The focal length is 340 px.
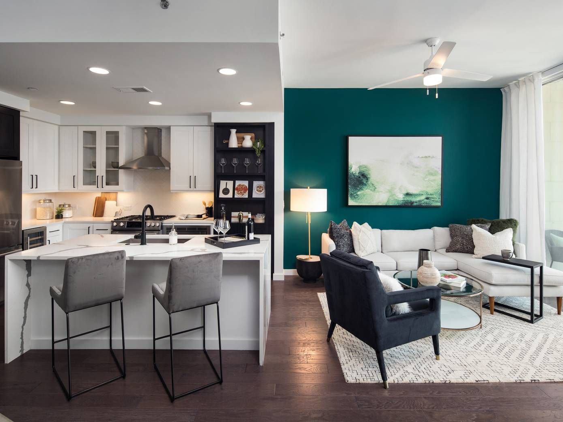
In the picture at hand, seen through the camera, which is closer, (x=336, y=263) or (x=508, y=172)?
(x=336, y=263)

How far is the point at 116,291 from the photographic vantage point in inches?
97.5

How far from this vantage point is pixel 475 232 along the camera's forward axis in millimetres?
4466

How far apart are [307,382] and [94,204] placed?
15.7ft

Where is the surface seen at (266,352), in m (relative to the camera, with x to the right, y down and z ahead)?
(-0.13, 1.21, 2.93)

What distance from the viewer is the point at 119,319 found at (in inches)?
117

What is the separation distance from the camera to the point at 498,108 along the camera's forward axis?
5246 mm

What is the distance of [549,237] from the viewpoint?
4532 mm

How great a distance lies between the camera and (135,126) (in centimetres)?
551

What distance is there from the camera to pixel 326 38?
11.5 feet

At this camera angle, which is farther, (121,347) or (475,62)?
(475,62)

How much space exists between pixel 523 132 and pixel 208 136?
14.9ft

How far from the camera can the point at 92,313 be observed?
294 centimetres

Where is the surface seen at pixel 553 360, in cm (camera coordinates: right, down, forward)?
(218, 120, 268)

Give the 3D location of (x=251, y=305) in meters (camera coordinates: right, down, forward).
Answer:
(-0.26, 0.82, 2.97)

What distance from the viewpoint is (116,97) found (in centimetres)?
425

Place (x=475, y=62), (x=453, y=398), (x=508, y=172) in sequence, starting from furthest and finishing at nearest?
(x=508, y=172) > (x=475, y=62) > (x=453, y=398)

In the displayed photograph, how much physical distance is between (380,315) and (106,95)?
3.94m

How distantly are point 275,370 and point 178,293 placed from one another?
3.24ft

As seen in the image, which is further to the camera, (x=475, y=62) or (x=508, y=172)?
(x=508, y=172)

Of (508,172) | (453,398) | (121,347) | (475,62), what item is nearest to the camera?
(453,398)

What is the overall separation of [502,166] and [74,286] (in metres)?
5.69

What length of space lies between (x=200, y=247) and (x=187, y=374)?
3.27ft
